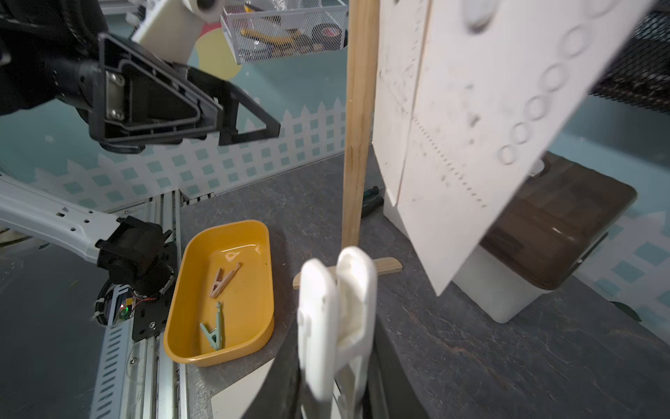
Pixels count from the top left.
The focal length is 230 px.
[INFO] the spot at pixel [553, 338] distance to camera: 390 millimetres
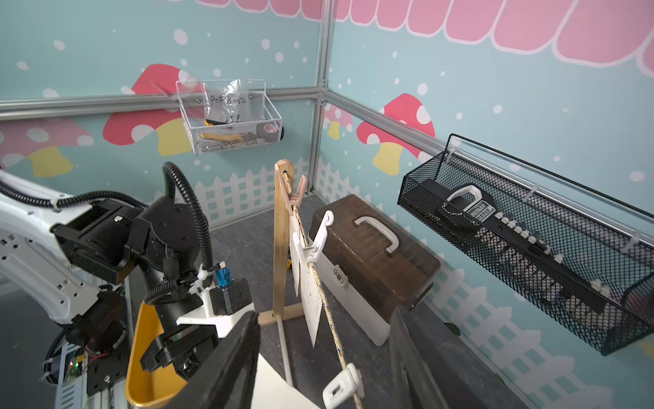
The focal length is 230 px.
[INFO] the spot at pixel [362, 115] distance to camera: 732 millimetres
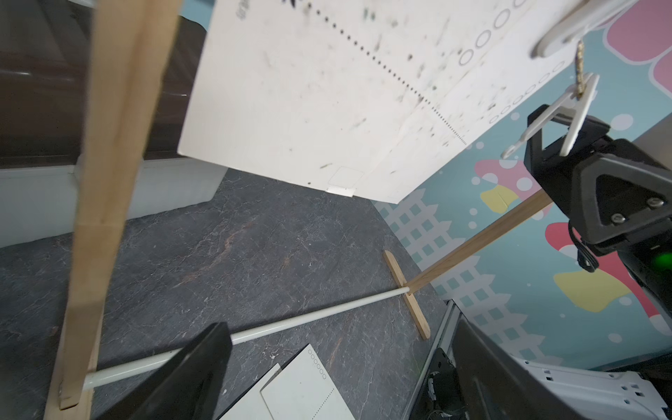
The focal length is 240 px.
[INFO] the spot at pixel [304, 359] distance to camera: 371 millimetres
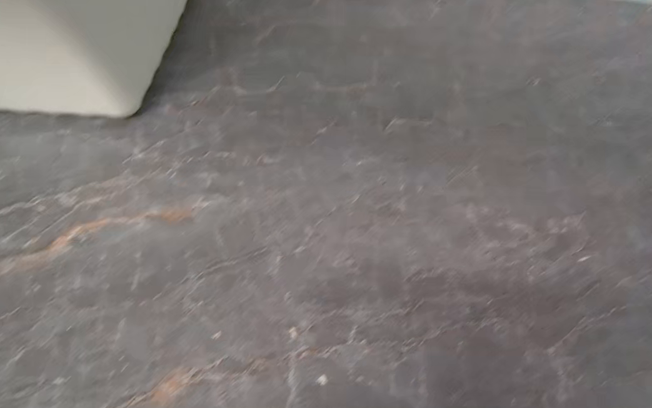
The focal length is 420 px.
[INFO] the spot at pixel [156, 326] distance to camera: 254 millimetres
